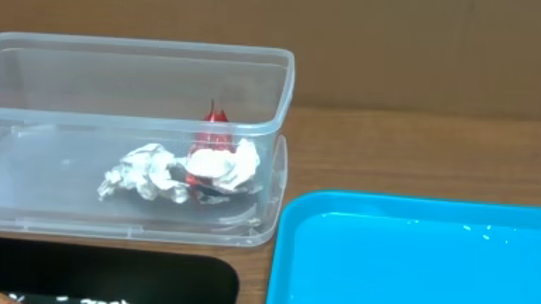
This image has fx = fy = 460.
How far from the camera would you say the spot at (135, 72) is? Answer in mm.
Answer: 486 mm.
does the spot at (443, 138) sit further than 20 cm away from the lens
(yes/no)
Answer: Yes.
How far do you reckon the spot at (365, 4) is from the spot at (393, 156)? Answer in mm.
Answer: 191 mm.
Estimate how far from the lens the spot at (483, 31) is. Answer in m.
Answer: 0.553 m.
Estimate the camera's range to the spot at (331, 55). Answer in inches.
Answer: 23.0 in.
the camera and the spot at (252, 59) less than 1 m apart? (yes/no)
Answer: Yes.
